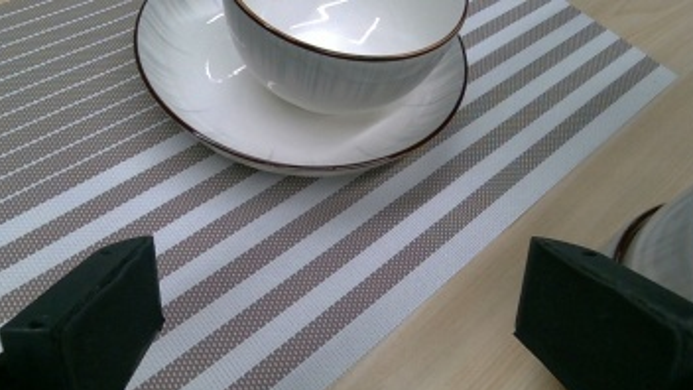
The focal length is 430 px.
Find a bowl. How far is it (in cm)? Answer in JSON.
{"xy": [339, 54], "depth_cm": 16.7}
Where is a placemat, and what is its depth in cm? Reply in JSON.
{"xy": [44, 166], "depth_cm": 21.6}
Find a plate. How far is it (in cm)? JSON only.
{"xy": [284, 140], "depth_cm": 22.9}
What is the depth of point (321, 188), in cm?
22.7
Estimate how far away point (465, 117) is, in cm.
26.3
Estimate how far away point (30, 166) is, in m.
0.215
